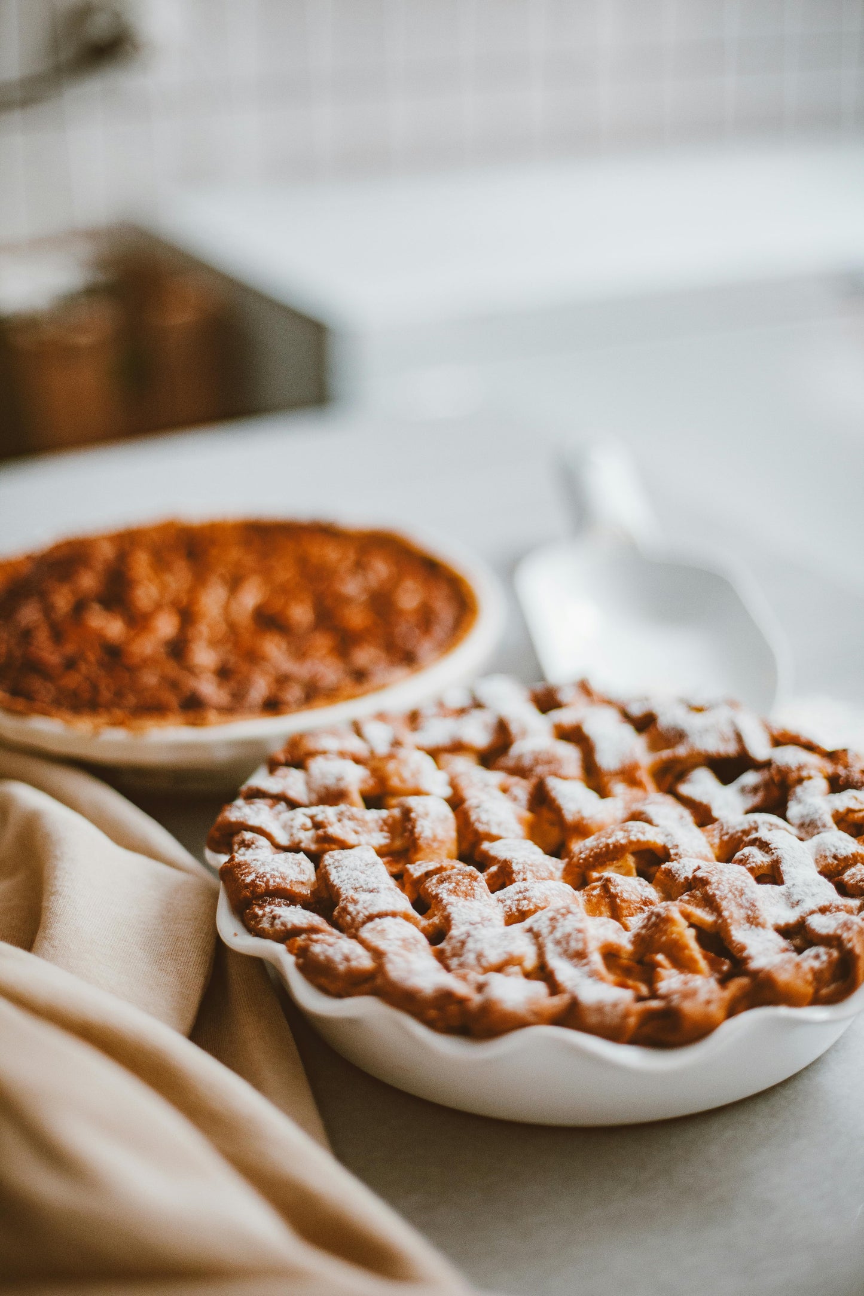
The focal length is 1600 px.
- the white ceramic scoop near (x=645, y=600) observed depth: 29in.
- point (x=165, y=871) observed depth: 23in.
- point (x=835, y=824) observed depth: 22in.
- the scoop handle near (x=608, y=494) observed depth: 32in.
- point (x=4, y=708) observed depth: 25in.
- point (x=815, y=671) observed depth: 28in.
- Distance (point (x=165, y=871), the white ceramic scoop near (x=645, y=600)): 11in.
